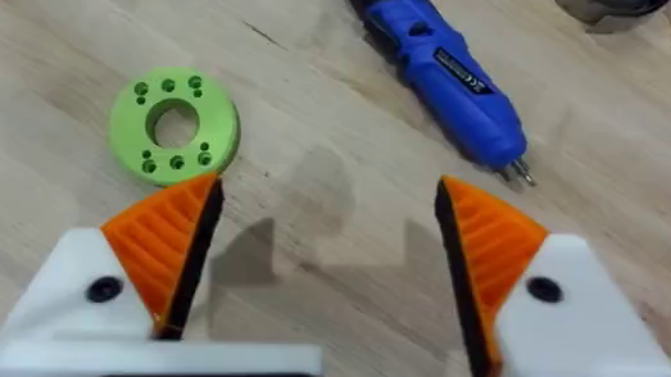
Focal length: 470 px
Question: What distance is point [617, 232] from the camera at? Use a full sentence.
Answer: From the lens, point [617, 232] is about 375 mm away.

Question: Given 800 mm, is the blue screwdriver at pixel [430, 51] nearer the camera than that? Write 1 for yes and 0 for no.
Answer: 1

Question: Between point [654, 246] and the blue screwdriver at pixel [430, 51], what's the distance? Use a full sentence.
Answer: Measured point to point, point [654, 246] and the blue screwdriver at pixel [430, 51] are 232 mm apart.

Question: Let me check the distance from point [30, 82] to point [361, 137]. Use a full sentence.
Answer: The direct distance between point [30, 82] and point [361, 137] works out to 252 mm.

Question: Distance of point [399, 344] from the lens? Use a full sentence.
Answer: The photo places point [399, 344] at a depth of 342 mm.

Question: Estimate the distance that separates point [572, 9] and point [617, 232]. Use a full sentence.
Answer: A straight line from point [572, 9] to point [617, 232] would be 186 mm long.

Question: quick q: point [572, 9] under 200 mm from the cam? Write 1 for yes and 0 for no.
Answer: 0

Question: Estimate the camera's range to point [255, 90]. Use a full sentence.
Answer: The z-distance from the camera to point [255, 90] is 358 mm.

